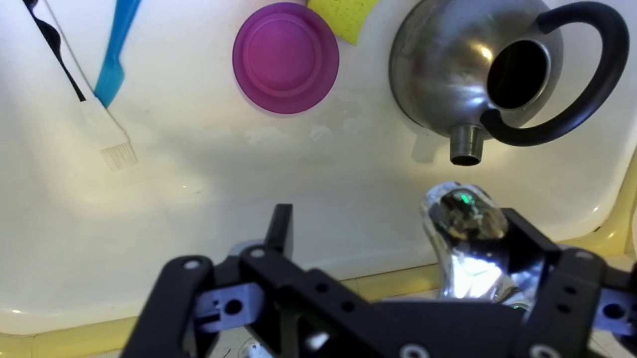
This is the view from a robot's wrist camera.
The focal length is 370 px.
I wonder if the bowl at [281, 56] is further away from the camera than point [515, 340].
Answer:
yep
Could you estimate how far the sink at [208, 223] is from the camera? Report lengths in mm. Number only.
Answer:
481
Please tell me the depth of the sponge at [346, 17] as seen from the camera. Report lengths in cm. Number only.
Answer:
42.4
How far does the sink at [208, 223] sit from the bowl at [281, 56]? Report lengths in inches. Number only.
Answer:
9.2
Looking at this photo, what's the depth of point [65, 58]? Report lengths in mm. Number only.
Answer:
394
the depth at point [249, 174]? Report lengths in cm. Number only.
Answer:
49.9
